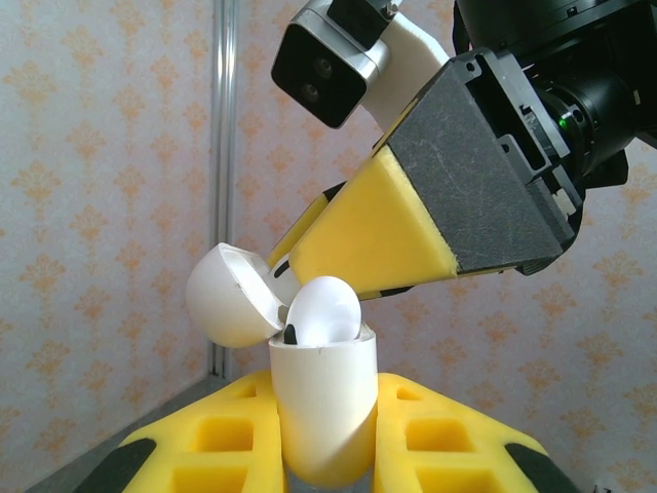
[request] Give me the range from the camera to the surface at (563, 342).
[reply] 61 cm
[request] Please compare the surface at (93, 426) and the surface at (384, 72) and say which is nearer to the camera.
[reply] The surface at (384, 72)
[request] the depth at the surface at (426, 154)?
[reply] 10 cm
